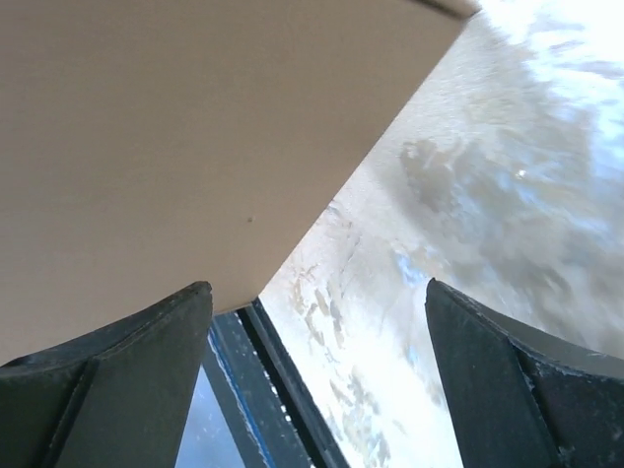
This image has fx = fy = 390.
Estimate the camera's range to the spot at pixel column 523, row 120.
I'd estimate 14.8 centimeters.
I need to know which is nearer the camera, the spot at pixel column 389, row 166 or the spot at pixel column 222, row 370.
The spot at pixel column 389, row 166 sits closer.
distance from camera to the spot at pixel column 355, row 162?
Approximately 21.1 centimeters.
Compute the depth of the spot at pixel column 473, row 160 in camera coordinates.
Maybe 16.6 centimeters.
Of the two, the spot at pixel column 413, row 234 and the spot at pixel column 512, row 248, which one is farther back?
Probably the spot at pixel column 413, row 234.
